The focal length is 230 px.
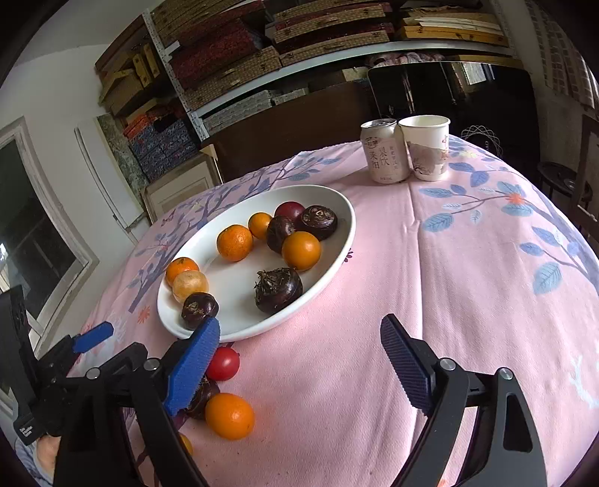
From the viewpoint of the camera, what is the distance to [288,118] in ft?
3.191

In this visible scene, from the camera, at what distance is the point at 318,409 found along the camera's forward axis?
13.2cm

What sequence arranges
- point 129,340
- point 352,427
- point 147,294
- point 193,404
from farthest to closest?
point 147,294, point 129,340, point 193,404, point 352,427

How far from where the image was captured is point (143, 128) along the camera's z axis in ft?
3.594

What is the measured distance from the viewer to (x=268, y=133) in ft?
3.376

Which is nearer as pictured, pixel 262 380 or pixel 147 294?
pixel 262 380

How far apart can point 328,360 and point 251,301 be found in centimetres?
10.3

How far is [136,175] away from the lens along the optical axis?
4.135 ft

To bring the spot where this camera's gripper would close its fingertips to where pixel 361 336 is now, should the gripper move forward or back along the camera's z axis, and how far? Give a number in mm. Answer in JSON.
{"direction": "forward", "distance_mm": 35}

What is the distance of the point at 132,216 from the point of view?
123.7 cm

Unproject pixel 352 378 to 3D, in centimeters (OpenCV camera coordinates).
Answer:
(3.5, 8.5, 14.1)

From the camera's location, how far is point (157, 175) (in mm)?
1310

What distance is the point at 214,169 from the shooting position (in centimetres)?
111.6

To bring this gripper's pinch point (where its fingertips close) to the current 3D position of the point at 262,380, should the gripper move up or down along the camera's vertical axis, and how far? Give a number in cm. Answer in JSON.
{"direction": "down", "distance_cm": 6.3}

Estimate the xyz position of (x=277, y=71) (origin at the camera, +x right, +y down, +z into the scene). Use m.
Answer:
(-0.112, -0.869, 0.833)

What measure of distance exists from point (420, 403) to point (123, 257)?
62.72 inches

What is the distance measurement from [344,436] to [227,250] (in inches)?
8.98

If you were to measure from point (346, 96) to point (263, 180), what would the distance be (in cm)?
73.7

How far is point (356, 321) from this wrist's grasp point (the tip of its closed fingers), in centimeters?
6.5

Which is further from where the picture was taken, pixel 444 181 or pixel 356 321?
pixel 444 181

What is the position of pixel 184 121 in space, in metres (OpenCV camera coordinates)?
(-0.690, -0.796, 1.076)

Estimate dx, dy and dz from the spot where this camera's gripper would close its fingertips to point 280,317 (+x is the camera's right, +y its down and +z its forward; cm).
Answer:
(-1.6, 0.7, 3.1)

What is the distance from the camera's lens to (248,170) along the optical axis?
1156 mm

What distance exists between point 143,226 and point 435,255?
1.682 meters

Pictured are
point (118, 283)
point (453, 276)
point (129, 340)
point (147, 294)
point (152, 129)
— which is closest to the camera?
point (453, 276)

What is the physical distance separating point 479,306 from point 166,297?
1.056 ft

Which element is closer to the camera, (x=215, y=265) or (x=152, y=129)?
(x=215, y=265)
